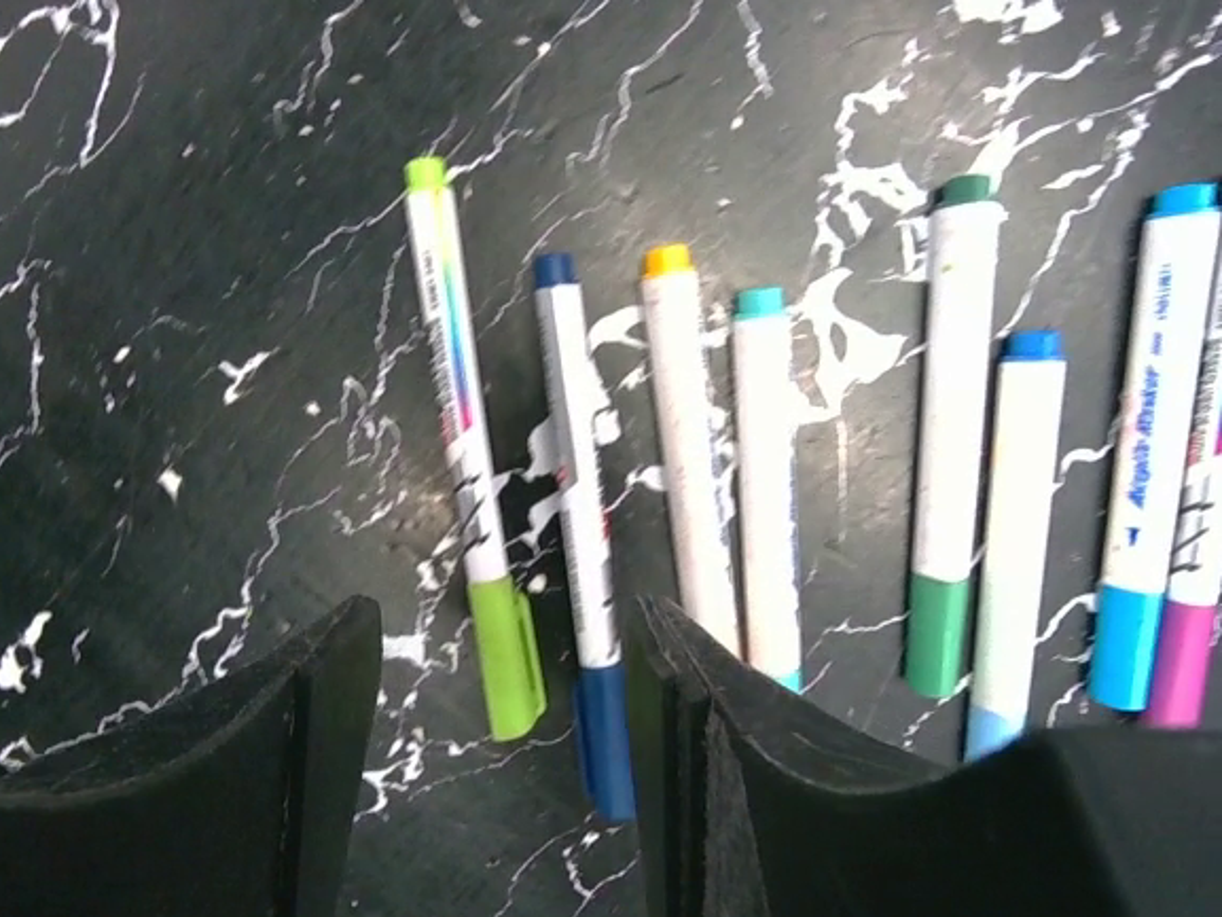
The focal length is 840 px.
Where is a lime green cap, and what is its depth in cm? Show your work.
Pixel: (507, 659)
Edge pixels: (496, 581), (522, 738)
Size in pixels = sqrt((522 - 496)**2 + (738 - 581)**2) = 159 px
True size ~ 4.0 cm
Depth = focal length * true size / size in pixels = 840 * 4.0 / 159 = 21.1 cm
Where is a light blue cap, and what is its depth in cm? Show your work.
Pixel: (1127, 646)
Edge pixels: (1114, 711), (1131, 591)
Size in pixels = sqrt((1131 - 1114)**2 + (711 - 591)**2) = 121 px
True size ~ 3.0 cm
Depth = focal length * true size / size in pixels = 840 * 3.0 / 121 = 20.8 cm
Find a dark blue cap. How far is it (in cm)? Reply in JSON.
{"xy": [602, 742], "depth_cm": 21.1}
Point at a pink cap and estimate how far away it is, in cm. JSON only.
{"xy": [1184, 663], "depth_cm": 19.8}
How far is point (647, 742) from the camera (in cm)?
11.8
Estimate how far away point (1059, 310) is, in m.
0.195
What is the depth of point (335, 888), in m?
0.113
